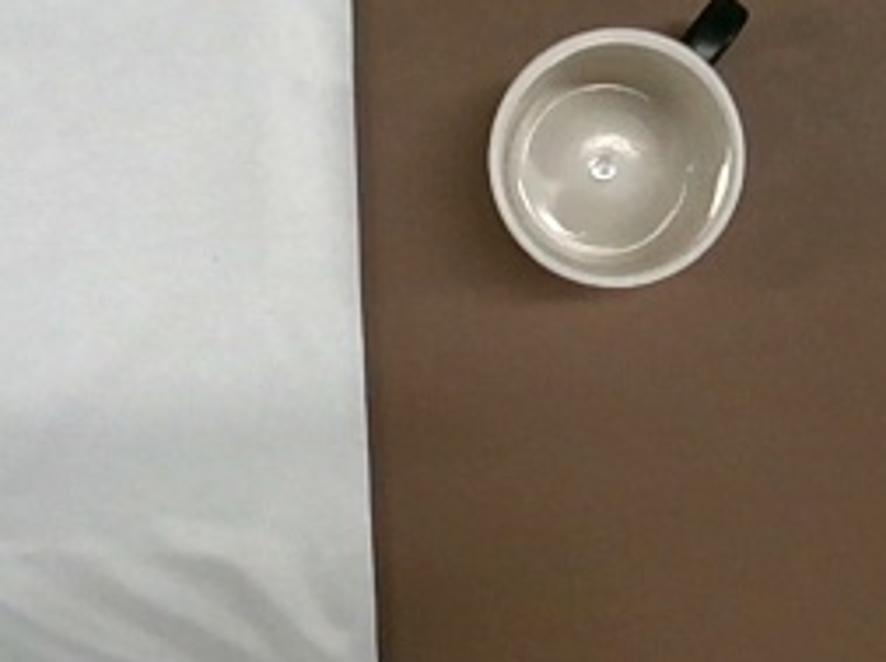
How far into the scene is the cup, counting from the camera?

About 59 cm

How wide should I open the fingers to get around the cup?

About 10 cm

